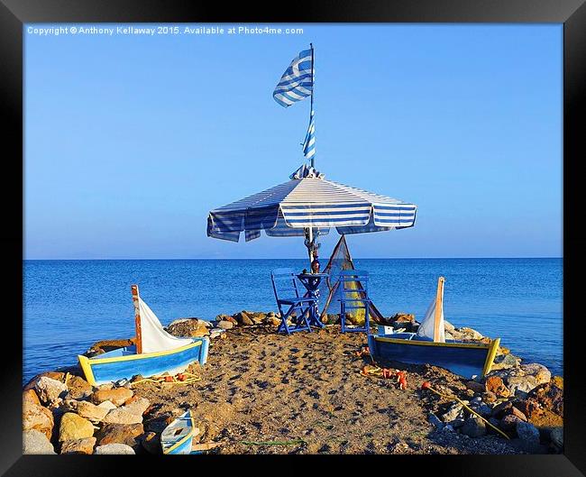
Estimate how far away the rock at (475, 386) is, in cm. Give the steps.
Edges: (464, 381), (485, 390)
Actual size: about 22.7 cm
Size in the image = sqrt((485 - 464)^2 + (390 - 381)^2) = 23 px
Focal length: about 580 px
Distance from the camera = focal length * actual size / size in the image = 580 * 22.7 / 23 = 572.4 cm
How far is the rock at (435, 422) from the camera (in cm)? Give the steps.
Edges: (427, 414), (443, 429)
Actual size: about 18.8 cm
Size in the image = sqrt((443 - 427)^2 + (429 - 414)^2) = 22 px
Distance from the camera = focal length * actual size / size in the image = 580 * 18.8 / 22 = 495.6 cm
